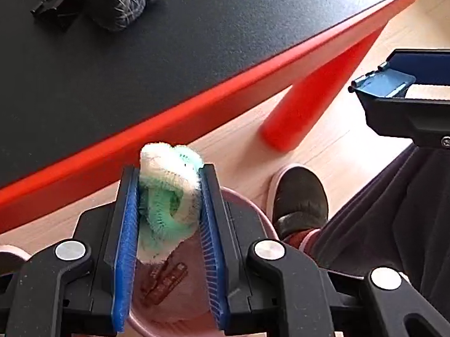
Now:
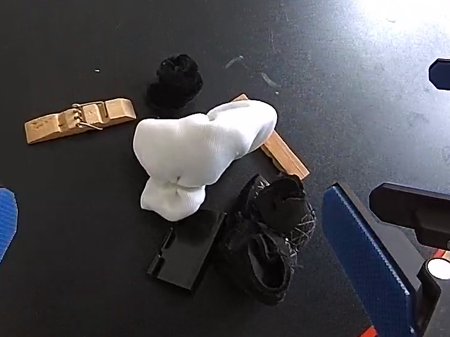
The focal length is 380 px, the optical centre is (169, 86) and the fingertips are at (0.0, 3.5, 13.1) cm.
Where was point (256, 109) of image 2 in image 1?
out of view
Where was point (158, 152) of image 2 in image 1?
out of view
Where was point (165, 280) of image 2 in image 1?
[41, 12]
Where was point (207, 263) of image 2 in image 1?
[75, 5]
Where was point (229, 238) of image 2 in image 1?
out of view
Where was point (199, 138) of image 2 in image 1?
out of view
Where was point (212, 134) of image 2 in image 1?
out of view
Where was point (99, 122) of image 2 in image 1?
out of view
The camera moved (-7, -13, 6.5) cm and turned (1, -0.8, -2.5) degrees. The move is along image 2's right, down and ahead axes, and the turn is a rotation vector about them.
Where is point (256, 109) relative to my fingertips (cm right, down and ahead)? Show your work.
In image 1: out of view, so can't triangulate
Estimated depth ≈ 17.2 cm
Right of the camera = (x - centre x) * depth / focal length = (256 - 169) * 17.2 / 380 = 3.9 cm
Down from the camera = (y - centre y) * depth / focal length = (109 - 86) * 17.2 / 380 = 1.0 cm
Offset = (right, down, depth) - fingertips = (3.9, 1.0, 17.2) - (0.0, 3.5, 13.1) = (3.9, -2.5, 4.1) cm
Between the fingers? no
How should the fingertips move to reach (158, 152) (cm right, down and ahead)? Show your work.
In image 1: out of view, so can't triangulate
Estimated depth ≈ 15.9 cm
Right of the camera = (x - centre x) * depth / focal length = (158 - 169) * 15.9 / 380 = -0.5 cm
Down from the camera = (y - centre y) * depth / focal length = (152 - 86) * 15.9 / 380 = 2.8 cm
Offset = (right, down, depth) - fingertips = (-0.5, 2.8, 15.9) - (0.0, 3.5, 13.1) = (-0.5, -0.7, 2.8) cm
Between the fingers? no
